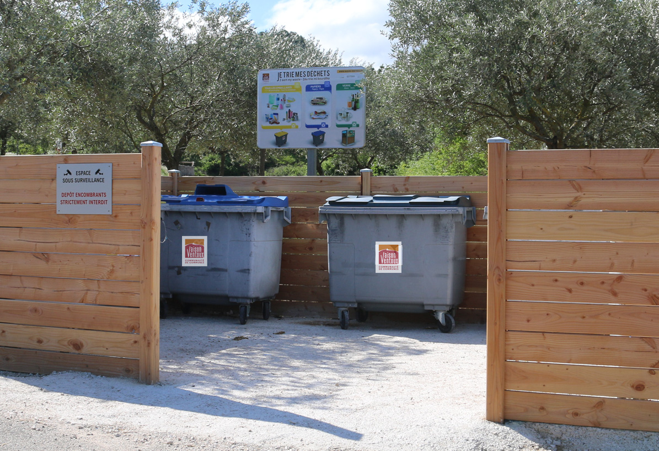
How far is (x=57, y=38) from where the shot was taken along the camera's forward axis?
29.9 feet

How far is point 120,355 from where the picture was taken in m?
4.00

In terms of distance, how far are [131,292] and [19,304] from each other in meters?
0.98

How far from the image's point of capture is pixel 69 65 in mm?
9273

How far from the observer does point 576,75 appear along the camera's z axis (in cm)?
925

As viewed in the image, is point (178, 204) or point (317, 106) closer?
point (178, 204)

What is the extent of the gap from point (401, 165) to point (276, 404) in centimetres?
1475

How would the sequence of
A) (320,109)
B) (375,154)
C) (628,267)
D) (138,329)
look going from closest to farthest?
(628,267), (138,329), (320,109), (375,154)

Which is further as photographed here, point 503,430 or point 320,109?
point 320,109

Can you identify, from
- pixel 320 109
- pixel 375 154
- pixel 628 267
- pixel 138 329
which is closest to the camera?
pixel 628 267

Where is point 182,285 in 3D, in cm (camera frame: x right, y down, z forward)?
(-169, 69, 667)

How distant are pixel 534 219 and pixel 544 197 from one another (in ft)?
0.44

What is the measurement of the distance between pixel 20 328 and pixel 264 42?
11.4 metres

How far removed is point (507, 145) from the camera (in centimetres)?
315

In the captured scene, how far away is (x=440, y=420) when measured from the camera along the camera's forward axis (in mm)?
3215

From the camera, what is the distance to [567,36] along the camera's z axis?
29.3ft

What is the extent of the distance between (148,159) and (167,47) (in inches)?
407

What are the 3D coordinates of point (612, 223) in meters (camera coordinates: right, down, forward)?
(1.48, -0.01, 3.01)

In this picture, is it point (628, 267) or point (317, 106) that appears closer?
point (628, 267)

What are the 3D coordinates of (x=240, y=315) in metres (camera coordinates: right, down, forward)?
(-1.00, 1.01, 6.46)

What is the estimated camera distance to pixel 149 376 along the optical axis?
3.92 meters

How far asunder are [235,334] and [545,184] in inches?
150

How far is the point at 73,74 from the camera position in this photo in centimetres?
942
